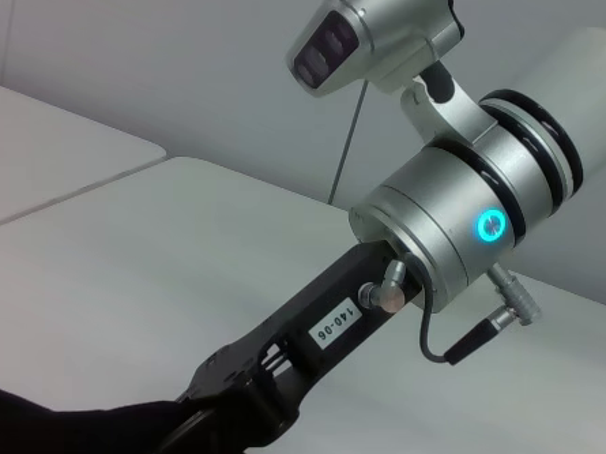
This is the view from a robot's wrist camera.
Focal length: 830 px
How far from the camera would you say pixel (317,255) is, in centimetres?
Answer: about 69.3 centimetres
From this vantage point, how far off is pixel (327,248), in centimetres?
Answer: about 71.6 centimetres
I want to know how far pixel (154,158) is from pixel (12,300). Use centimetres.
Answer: about 33.4 centimetres
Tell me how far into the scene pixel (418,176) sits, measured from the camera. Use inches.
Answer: about 14.1 inches
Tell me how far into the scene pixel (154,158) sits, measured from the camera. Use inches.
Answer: about 31.9 inches
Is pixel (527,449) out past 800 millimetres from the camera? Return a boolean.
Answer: false
